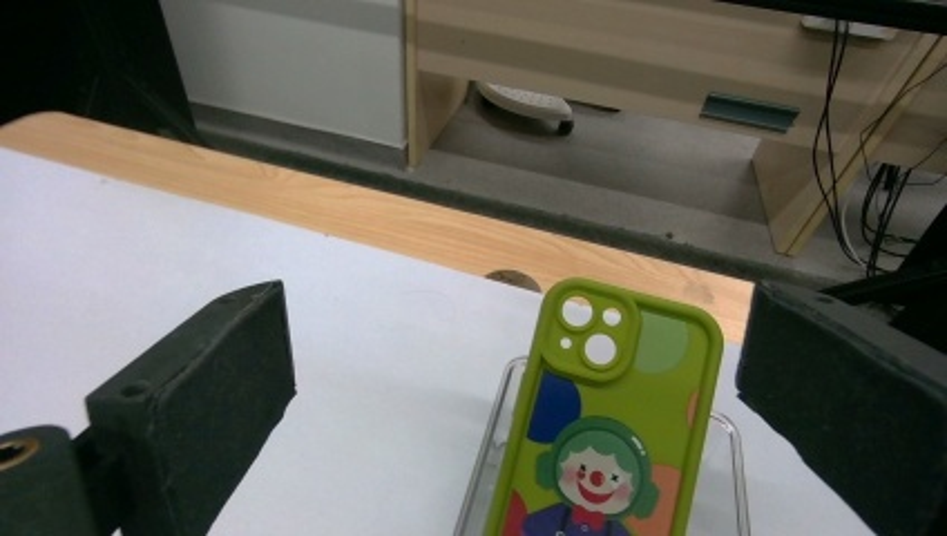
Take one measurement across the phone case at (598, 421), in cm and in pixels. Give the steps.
Real size ≈ 7.5 cm
Endpoints: (516, 402), (700, 446)
Size in the image = √((700 − 516)² + (446 − 402)²) = 189 px
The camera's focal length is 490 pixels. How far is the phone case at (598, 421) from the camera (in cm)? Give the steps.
Distance = focal length × real size ÷ size in the image = 490 × 7.5 ÷ 189 = 19.4 cm
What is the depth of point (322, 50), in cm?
140.2
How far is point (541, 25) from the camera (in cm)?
121.2
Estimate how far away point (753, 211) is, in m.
1.585
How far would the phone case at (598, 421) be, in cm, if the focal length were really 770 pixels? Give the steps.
Distance = focal length × real size ÷ size in the image = 770 × 7.5 ÷ 189 = 30.6 cm
